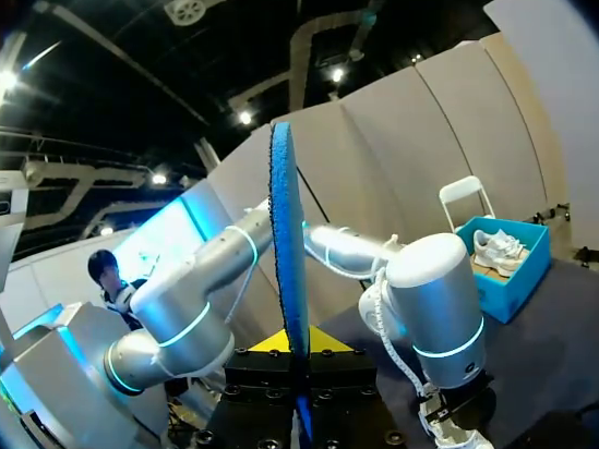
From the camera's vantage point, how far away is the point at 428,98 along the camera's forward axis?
159.9 cm

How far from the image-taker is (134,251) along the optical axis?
5.652 ft

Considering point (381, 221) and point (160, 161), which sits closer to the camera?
point (381, 221)

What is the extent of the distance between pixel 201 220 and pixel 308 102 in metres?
4.006

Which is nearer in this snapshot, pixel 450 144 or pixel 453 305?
pixel 453 305

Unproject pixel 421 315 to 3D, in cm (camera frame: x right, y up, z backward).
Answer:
(11.8, -8.6, -18.7)

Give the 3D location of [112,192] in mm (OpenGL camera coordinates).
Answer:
(-4170, 825, -3863)

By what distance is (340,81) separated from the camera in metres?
4.347

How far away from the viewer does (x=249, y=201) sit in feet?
6.178

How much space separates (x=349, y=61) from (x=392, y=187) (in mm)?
3946

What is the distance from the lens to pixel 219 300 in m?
1.917

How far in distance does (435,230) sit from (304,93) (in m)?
4.183

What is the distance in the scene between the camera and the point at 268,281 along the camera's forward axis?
2.124m

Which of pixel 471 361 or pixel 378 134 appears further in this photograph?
pixel 378 134

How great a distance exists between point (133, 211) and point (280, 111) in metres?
4.025

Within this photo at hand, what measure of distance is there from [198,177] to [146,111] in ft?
6.896

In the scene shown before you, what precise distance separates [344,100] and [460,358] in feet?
6.887

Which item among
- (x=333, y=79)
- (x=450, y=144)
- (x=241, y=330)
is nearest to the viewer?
(x=450, y=144)

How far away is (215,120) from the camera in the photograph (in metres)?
4.297

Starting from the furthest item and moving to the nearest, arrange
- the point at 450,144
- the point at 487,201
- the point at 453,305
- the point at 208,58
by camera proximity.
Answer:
1. the point at 208,58
2. the point at 450,144
3. the point at 487,201
4. the point at 453,305

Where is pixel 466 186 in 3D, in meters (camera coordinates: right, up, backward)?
(1.462, 0.365, -1.617)

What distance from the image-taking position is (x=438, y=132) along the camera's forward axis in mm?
1668

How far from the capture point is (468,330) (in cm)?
17.1
